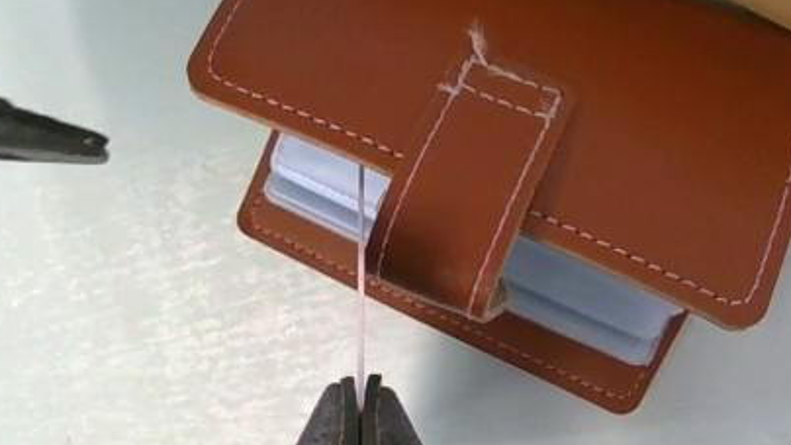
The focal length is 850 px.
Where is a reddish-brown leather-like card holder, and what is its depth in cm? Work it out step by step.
Position in the image: (572, 114)
Edge pixels: (195, 51), (786, 248)
Size in the image = sqrt((786 - 195)^2 + (248 - 51)^2) = 623 px
Real size: about 10.3 cm
Depth = focal length * real size / size in the image = 850 * 10.3 / 623 = 14.1 cm
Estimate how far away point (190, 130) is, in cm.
21.2
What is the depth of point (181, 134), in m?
0.213
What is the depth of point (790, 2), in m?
0.137
